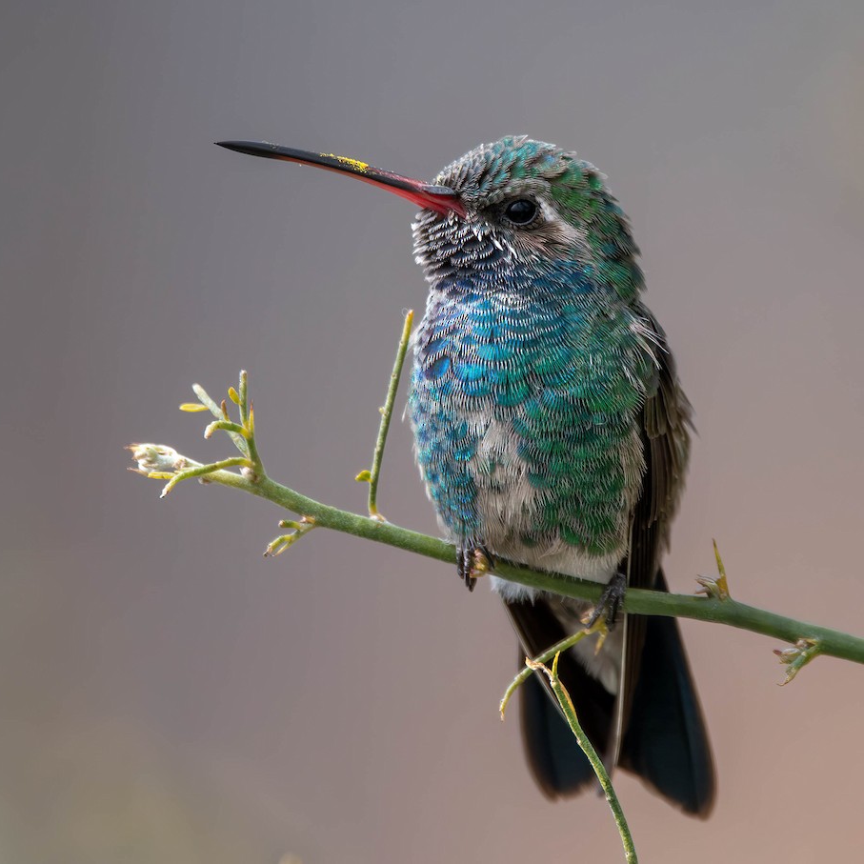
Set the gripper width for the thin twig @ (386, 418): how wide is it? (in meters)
around 0.001 m
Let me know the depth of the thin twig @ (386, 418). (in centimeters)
around 14.2 cm
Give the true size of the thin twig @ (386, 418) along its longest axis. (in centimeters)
around 1.8 cm
